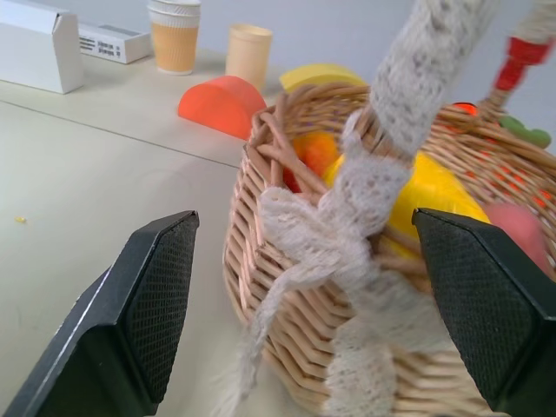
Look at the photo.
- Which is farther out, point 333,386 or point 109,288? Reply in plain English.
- The farther one is point 333,386.
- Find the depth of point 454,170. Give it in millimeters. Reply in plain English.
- Around 271 mm.
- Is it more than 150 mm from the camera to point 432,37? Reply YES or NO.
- NO.
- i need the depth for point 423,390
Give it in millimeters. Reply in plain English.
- The camera is 117 mm from point 423,390.
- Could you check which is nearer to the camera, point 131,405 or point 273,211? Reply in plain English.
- Point 131,405 is closer.
